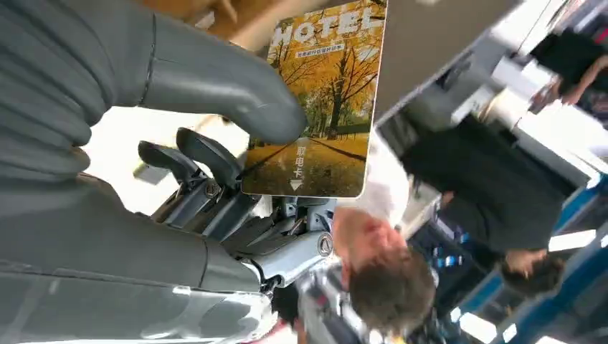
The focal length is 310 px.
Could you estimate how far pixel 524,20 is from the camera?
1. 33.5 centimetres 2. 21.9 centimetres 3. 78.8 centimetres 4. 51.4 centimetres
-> 4
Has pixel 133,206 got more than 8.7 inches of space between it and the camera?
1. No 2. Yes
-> 2
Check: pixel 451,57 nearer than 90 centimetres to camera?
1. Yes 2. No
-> 1
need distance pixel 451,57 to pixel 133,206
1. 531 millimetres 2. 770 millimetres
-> 1
